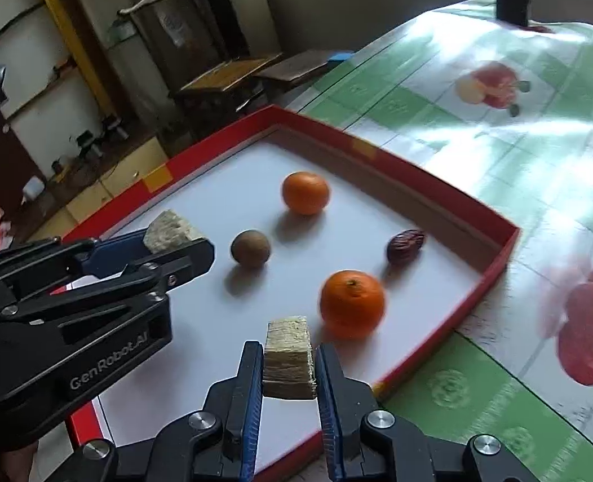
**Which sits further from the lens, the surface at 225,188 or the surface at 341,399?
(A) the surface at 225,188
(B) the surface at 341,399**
(A)

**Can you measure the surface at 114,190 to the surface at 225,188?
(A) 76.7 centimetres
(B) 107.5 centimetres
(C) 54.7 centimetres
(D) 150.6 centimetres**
(D)

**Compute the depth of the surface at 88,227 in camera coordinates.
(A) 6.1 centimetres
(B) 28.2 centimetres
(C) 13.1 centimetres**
(B)

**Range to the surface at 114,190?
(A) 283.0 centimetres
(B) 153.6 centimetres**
(B)

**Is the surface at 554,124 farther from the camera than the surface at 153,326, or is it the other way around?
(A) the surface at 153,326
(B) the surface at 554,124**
(B)

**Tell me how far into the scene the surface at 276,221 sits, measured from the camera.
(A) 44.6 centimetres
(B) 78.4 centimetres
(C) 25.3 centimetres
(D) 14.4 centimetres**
(C)

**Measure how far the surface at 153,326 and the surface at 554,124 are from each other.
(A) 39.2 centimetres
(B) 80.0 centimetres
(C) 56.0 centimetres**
(A)

